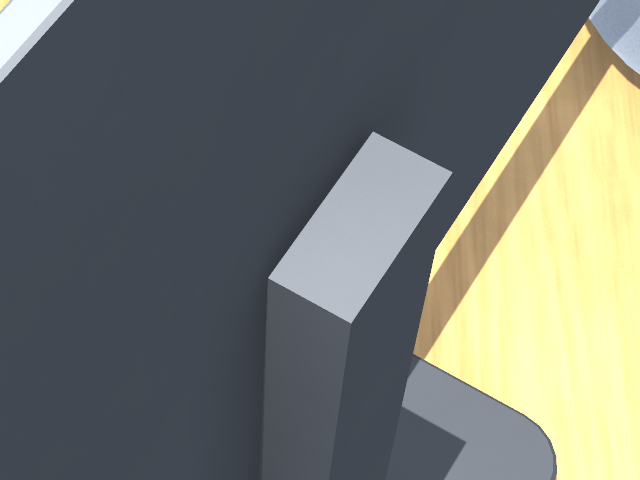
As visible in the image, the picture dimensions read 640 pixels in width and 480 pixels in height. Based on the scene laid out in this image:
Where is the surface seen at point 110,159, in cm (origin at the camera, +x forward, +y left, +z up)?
(28.7, 3.7, 1.4)

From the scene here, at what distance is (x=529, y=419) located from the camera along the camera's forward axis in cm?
70.0

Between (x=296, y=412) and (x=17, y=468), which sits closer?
(x=17, y=468)

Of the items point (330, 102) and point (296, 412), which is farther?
point (296, 412)

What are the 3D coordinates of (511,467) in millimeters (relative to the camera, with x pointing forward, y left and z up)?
(687, -82, -97)

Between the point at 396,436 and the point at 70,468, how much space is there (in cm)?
35.3

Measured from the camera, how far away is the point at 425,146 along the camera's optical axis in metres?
0.524

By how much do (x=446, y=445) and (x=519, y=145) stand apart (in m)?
0.170

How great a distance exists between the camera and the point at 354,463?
1.741 feet

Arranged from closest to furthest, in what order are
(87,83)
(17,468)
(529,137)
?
(87,83), (17,468), (529,137)

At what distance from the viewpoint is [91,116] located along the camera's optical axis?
0.885 feet

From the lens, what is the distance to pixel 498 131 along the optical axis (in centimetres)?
63.4

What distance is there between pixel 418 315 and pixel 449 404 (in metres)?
0.206

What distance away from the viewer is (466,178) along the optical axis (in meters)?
0.620

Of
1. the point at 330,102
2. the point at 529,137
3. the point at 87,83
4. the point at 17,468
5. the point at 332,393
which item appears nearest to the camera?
the point at 87,83

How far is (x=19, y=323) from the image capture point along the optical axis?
28.5cm

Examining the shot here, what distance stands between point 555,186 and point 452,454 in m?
0.156

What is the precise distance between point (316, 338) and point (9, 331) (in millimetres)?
157

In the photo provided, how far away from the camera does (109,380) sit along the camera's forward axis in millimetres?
346

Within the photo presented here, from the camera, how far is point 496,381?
71.9cm

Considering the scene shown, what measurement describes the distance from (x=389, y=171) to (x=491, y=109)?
16.9cm

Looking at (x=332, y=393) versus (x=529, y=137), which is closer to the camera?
(x=332, y=393)

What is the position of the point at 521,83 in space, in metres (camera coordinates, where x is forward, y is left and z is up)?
(0.629, -0.079, 0.061)
